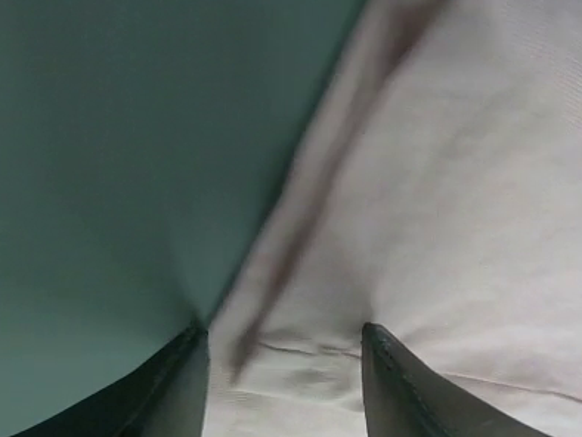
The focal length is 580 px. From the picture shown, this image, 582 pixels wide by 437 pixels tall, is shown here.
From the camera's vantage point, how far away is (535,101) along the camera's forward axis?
5.08 inches

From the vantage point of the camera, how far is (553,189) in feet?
0.47

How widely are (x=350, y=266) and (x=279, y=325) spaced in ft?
0.08

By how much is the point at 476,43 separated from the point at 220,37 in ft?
0.17

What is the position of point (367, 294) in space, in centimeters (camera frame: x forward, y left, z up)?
(15.0, -2.0, -2.0)

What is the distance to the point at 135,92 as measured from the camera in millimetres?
112

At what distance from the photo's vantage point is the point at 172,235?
13.0 centimetres

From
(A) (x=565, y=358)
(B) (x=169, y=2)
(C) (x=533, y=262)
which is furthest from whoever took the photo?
(A) (x=565, y=358)

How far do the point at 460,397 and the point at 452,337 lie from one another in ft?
0.24

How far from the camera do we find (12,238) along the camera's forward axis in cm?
12.2

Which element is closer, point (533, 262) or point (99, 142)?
point (99, 142)

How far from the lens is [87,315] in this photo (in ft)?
0.45

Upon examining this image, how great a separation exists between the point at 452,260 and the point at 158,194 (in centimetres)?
7.6

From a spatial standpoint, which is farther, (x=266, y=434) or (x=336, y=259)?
(x=266, y=434)

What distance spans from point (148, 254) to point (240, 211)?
23 millimetres

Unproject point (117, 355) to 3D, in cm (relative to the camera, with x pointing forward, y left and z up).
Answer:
(14.4, 4.4, -3.5)

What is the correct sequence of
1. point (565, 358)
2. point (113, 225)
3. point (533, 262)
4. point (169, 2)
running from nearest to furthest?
1. point (169, 2)
2. point (113, 225)
3. point (533, 262)
4. point (565, 358)

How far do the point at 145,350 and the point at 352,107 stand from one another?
0.260 feet

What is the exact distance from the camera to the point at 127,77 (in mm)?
110

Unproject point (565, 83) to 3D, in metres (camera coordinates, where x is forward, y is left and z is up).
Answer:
(0.128, -0.059, 0.029)

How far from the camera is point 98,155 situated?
117mm

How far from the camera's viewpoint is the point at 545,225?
149 millimetres

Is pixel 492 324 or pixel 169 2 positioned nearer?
pixel 169 2
